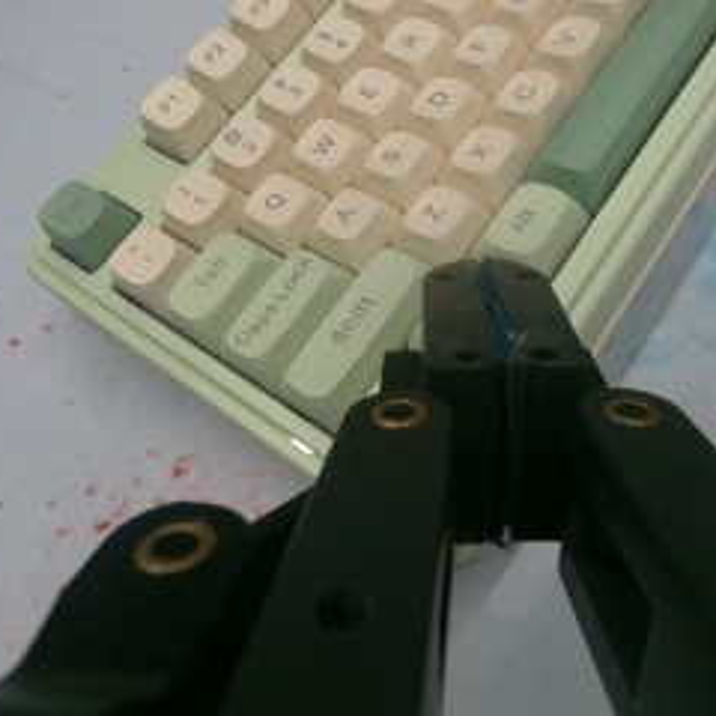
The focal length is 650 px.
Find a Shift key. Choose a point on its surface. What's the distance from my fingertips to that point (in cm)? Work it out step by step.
Where the fingertips would meet: at (473, 330), depth ≈ 10.8 cm
Shift key: at (338, 329), depth ≈ 13.6 cm
Forward = object depth - fingertip depth = 13.6 - 10.8 = 2.8 cm
Right of the fingertips ≈ -2.7 cm
Down from the fingertips ≈ -0.1 cm
Distance = √(forward² + right² + down²) = √(2.8² + (-2.7)² + (-0.1)²) = 3.9 cm
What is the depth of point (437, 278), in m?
0.114
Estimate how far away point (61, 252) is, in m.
0.169
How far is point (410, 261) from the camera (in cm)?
13.9
